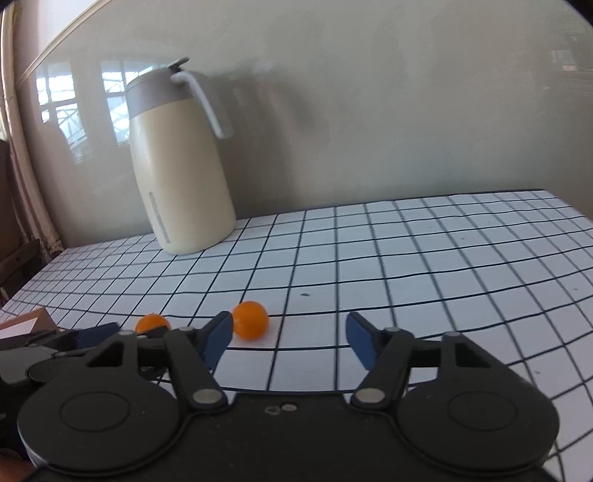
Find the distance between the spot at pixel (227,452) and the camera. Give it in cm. 4.0 cm
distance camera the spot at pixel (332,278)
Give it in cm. 27.7 cm
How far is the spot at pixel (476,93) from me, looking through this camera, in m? 0.331 m
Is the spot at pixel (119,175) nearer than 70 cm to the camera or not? yes
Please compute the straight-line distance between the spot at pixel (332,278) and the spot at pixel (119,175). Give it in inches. 19.9 in
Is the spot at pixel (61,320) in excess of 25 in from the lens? no
